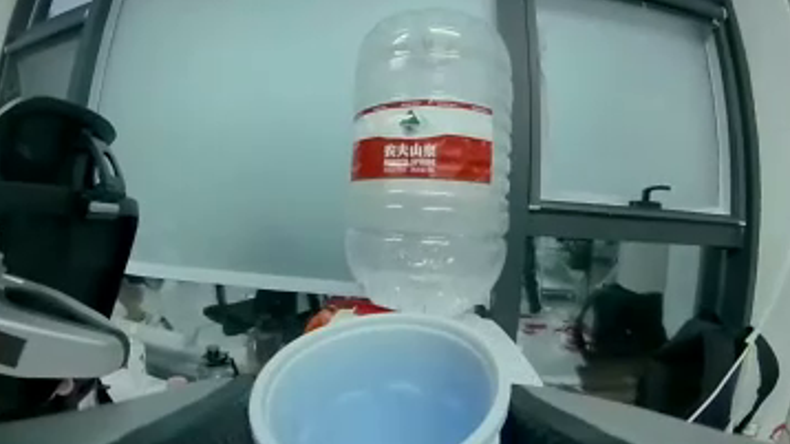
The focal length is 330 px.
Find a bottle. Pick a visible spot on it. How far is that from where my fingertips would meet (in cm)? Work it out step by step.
Where the fingertips would meet: at (358, 383), depth ~ 10.7 cm
Bottle: at (426, 217), depth ~ 38.8 cm
Forward = object depth - fingertip depth = 38.8 - 10.7 = 28.1 cm
Right of the fingertips ~ 6.2 cm
Down from the fingertips ~ -6.3 cm
Total distance = sqrt(forward**2 + right**2 + down**2) = sqrt(28.1**2 + 6.2**2 + (-6.3)**2) = 29.5 cm
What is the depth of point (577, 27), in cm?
85.8
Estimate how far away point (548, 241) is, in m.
0.963
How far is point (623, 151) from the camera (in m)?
0.862
